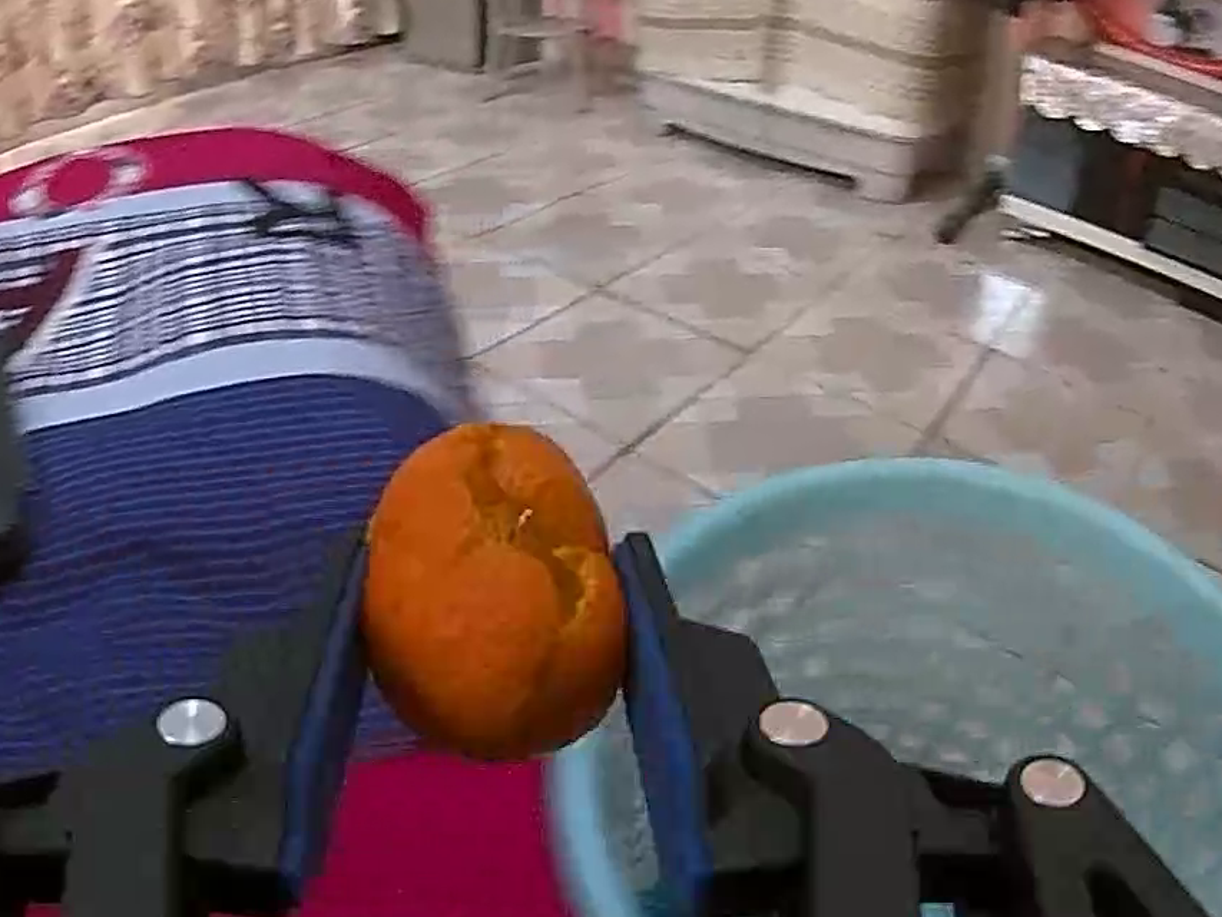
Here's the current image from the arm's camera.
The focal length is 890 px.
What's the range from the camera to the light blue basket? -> Close to 31.5 centimetres.
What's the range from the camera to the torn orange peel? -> Close to 9.5 centimetres.
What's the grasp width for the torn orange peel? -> Probably around 3.1 centimetres.
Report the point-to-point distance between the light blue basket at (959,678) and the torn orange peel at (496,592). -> It's about 32.0 centimetres.
